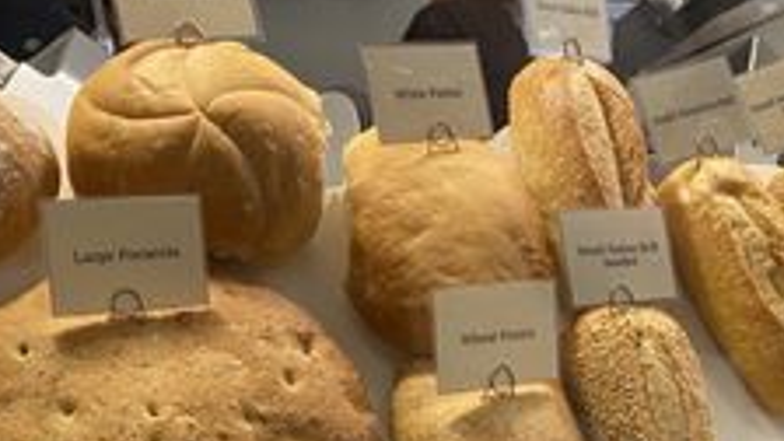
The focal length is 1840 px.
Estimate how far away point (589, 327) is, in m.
1.173
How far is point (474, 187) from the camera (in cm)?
117.3
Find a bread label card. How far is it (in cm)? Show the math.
Pixel: (124, 257)
Endpoints: (50, 253), (204, 260)
Apparent size = sqrt((204 - 50)**2 + (260 - 253)**2) = 154 px
Physical size ~ 8.6 cm
Distance = focal length * physical size / apparent size = 1840 * 8.6 / 154 = 102.8 cm
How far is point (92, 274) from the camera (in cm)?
102.6
